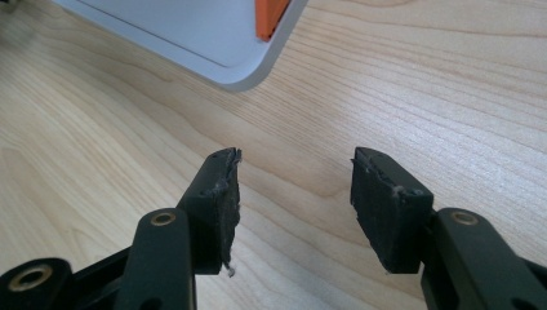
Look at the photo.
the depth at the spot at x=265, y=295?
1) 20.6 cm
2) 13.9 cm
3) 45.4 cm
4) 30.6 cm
2
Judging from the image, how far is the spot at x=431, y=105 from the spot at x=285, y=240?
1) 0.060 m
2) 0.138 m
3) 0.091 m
3
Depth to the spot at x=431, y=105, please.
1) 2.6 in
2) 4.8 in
2
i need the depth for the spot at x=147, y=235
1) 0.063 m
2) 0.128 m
1
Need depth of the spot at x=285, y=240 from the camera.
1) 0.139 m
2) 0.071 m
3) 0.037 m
1
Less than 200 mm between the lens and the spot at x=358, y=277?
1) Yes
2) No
1
